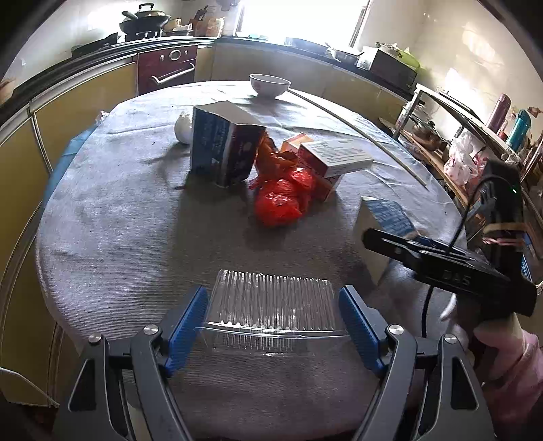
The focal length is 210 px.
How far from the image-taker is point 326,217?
9.46 inches

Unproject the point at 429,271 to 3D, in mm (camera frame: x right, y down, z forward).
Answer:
(104, 25, 106)

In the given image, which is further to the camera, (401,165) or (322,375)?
(401,165)

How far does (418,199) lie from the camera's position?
34.4 cm

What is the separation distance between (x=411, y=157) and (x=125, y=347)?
662 millimetres

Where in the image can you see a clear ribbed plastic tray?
[272, 306]

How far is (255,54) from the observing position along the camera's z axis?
1.065 meters

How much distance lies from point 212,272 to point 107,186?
7.11 inches

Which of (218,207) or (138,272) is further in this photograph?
(218,207)

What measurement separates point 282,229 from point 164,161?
0.600 ft

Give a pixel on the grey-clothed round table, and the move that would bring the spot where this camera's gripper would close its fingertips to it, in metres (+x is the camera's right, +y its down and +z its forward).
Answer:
(136, 220), offset (-0.137, -0.047, 0.049)

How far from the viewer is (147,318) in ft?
0.427

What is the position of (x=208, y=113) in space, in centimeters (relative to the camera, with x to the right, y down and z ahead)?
(-5.9, -11.3, 16.7)

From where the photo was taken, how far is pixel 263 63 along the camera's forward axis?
111.9cm

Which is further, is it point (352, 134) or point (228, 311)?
point (352, 134)

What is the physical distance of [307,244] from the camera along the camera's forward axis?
0.209 m

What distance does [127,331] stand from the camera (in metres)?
0.118

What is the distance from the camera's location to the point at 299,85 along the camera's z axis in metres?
1.242

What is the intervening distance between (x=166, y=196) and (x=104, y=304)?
0.132m
